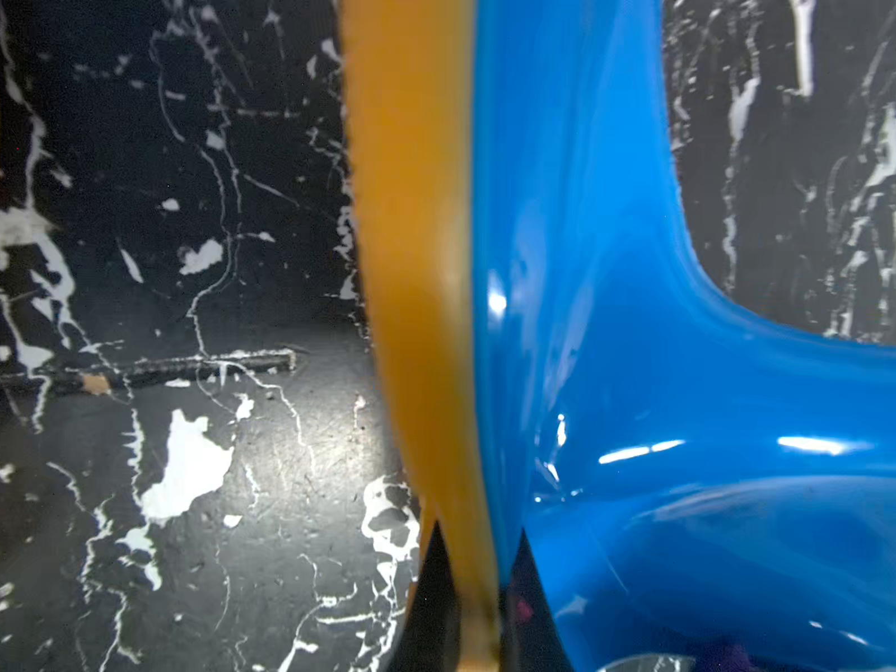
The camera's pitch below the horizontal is 70°.
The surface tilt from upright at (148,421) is 90°.
